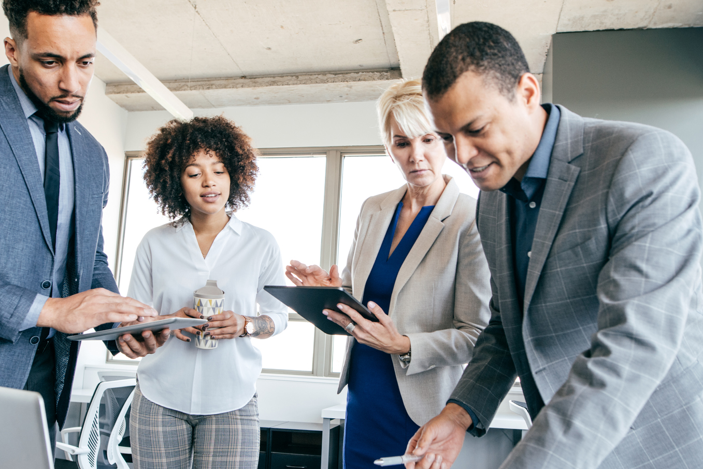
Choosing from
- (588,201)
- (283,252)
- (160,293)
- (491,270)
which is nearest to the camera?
(588,201)

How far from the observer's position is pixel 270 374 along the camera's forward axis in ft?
17.9

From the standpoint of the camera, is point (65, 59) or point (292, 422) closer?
point (65, 59)

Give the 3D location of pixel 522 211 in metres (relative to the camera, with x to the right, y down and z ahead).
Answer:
(0.34, -0.04, 1.25)

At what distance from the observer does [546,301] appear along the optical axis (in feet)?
3.61

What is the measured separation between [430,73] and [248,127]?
16.6 ft

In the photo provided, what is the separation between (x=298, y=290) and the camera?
4.97 ft

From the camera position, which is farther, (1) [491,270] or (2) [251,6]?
(2) [251,6]

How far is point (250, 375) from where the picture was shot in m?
1.85

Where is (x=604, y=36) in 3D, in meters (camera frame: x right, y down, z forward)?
(1.74, -1.35, 4.46)

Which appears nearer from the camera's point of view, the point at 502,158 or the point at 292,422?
the point at 502,158

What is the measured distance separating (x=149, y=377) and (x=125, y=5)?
12.0 feet

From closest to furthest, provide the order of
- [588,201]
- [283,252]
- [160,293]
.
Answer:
[588,201] < [160,293] < [283,252]

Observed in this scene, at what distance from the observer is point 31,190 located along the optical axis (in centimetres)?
122

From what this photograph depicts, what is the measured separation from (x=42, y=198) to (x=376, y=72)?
178 inches

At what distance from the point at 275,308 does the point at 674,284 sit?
144 centimetres

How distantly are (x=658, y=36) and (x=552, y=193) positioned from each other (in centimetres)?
389

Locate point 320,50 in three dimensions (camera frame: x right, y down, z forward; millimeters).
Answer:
(-255, -1491, 5202)

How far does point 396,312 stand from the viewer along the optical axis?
169 centimetres

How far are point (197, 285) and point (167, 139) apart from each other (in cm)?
71

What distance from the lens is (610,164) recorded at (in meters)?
1.04

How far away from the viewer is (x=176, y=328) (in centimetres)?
167

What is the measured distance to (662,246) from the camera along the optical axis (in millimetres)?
926
